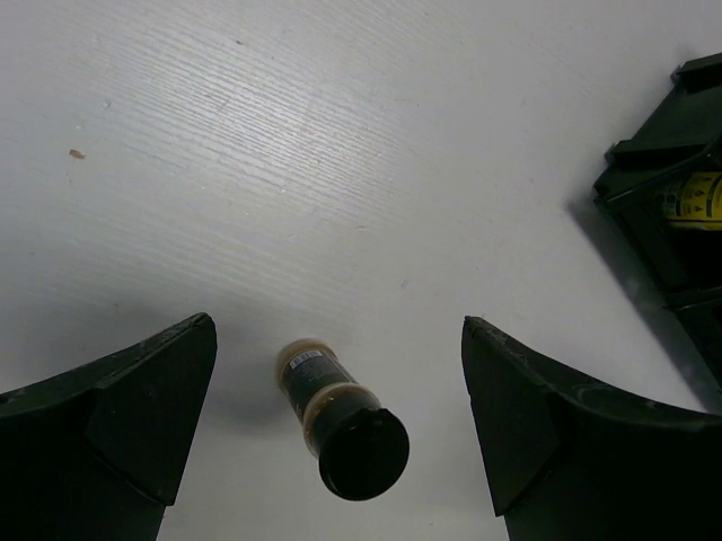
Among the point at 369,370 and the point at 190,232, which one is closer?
the point at 190,232

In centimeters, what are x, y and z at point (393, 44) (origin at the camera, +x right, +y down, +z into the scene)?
(2.4, -13.9, 26.5)

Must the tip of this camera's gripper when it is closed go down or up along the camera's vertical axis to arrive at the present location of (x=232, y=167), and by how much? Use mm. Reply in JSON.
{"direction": "up", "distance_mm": 76}

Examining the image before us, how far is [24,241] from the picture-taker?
0.710ft

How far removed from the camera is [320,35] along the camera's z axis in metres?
0.25

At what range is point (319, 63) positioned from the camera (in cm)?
25.2

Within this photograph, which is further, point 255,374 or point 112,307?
point 255,374

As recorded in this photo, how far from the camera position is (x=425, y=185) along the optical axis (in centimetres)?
28.8

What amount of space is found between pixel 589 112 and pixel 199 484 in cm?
37.1

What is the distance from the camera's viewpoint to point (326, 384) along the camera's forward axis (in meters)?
0.22

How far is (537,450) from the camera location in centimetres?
8.6

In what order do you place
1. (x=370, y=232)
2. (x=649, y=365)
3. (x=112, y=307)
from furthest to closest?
(x=649, y=365), (x=370, y=232), (x=112, y=307)

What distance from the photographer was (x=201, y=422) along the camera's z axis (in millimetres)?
263

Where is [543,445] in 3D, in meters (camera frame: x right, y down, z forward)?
(0.036, 0.032, 0.083)

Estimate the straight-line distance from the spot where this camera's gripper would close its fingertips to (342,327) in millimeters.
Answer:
136

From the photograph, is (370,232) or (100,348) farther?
(370,232)

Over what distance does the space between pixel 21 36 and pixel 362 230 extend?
0.19 metres

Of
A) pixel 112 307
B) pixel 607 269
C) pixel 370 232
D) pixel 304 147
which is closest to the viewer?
pixel 112 307

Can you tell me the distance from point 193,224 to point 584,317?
12.05 inches

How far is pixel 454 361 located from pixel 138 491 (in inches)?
9.96

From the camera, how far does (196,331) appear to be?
13.1 cm

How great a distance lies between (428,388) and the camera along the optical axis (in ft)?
1.03

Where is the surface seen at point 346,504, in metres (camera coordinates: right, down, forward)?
(-0.004, 0.161, 0.308)

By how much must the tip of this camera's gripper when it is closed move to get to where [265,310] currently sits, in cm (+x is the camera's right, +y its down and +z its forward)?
(-4.6, 0.5, 11.5)

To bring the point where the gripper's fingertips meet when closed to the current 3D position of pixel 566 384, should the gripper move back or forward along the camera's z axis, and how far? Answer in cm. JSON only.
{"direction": "back", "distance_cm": 6.4}

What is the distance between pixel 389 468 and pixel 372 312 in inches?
4.60

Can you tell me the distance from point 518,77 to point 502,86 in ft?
0.05
